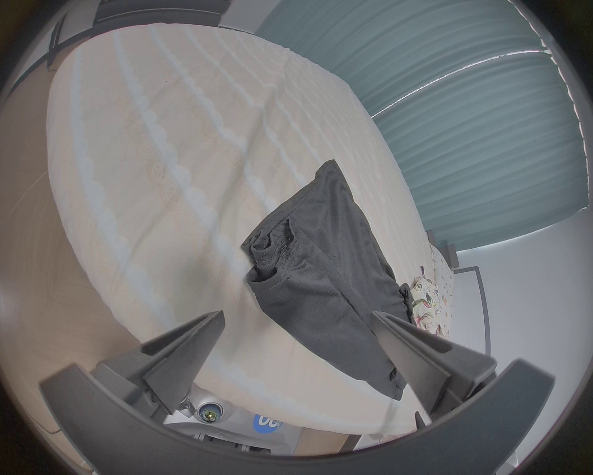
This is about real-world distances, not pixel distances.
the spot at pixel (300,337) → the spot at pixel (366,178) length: 42.3 cm.
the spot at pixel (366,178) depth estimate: 41.5 cm.
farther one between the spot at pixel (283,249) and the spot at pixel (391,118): The spot at pixel (391,118).
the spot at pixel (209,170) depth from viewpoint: 14.2 cm.
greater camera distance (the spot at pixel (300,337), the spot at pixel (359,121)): The spot at pixel (359,121).
